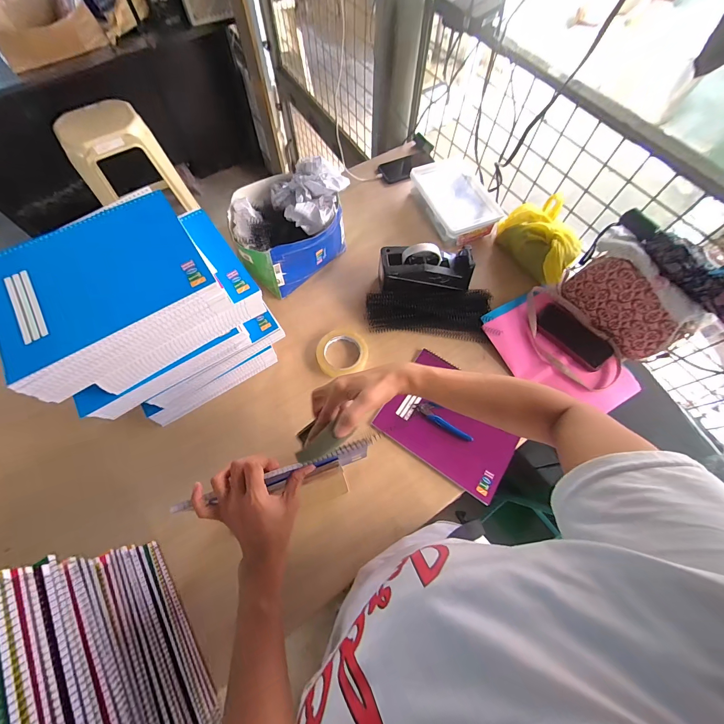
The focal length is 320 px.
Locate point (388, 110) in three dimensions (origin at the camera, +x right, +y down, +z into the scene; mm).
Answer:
(80, -743, 946)

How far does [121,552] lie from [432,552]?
452 mm

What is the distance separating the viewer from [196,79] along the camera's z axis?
1.919m

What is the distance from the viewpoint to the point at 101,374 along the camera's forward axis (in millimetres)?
425

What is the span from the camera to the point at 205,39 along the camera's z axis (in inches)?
68.64

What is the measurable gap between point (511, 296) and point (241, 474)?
27.61 inches

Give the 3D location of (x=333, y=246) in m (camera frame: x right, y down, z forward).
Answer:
(-0.065, -0.261, 0.723)

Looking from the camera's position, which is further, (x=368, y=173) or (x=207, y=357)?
(x=368, y=173)

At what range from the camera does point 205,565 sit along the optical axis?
637mm

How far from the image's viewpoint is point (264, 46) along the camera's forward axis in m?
1.560

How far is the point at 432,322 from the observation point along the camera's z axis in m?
0.726

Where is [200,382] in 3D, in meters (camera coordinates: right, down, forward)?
(-0.295, 0.038, 0.585)

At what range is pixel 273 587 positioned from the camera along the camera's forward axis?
354mm

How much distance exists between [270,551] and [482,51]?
1.095 m

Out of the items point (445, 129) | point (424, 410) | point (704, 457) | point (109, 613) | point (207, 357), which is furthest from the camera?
point (445, 129)

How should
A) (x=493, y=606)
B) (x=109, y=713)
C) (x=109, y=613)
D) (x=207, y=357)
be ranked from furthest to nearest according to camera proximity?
(x=207, y=357), (x=109, y=613), (x=109, y=713), (x=493, y=606)

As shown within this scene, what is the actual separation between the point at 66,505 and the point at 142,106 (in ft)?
7.569

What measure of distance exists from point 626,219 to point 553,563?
2.307ft

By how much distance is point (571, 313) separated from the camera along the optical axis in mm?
758

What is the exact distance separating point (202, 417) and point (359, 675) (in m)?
0.598

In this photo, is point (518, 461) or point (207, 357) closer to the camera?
point (207, 357)

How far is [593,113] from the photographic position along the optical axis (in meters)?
0.606

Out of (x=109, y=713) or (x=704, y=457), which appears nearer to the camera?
(x=109, y=713)
